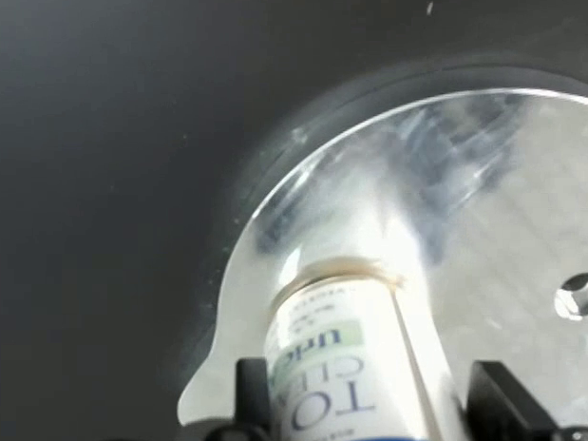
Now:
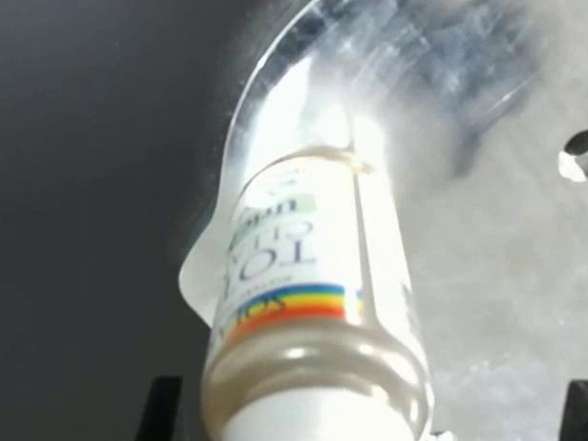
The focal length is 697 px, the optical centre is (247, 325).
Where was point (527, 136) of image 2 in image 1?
[522, 278]
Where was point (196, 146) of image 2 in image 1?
[192, 279]
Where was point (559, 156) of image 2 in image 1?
[555, 296]
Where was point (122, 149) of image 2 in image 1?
[118, 282]
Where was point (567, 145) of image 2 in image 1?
[562, 286]
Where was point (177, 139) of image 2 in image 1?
[173, 272]
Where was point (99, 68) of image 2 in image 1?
[95, 209]
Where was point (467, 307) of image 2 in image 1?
hidden
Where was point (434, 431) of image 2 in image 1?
out of view
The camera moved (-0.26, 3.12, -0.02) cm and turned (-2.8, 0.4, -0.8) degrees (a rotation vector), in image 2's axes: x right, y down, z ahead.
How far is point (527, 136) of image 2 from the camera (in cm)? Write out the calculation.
In image 1: (522, 278)
Lens distortion: small
With the camera's turn undone = (522, 278) rotated by (2.8, -0.4, 0.8) degrees = (518, 248)
Parallax in y = 248 - 136 = 112 px
Pixels from centre = 248 - 325 = -77 px
Depth = (focal length · move down - pixels from centre · move ahead) / parallax = (697 · 3.12 - (-77) · (-0.02)) / 112 = (2174.64 - 1.54) / 112 = 2173.1 / 112 = 19.4 cm
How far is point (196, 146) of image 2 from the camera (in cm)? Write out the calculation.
In image 1: (192, 279)
Lens distortion: small
With the camera's turn undone = (192, 279) rotated by (2.8, -0.4, 0.8) degrees = (188, 244)
Parallax in y = 244 - 146 = 98 px
Pixels from centre = 244 - 325 = -81 px
Depth = (focal length · move down - pixels from centre · move ahead) / parallax = (697 · 3.12 - (-81) · (-0.02)) / 98 = (2174.64 - 1.62) / 98 = 2173.02 / 98 = 22.2 cm
